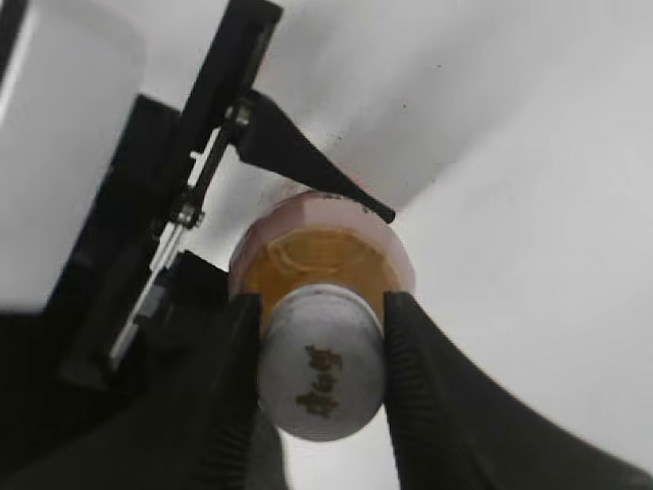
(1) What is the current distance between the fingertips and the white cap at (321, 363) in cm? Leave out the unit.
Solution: 1.5
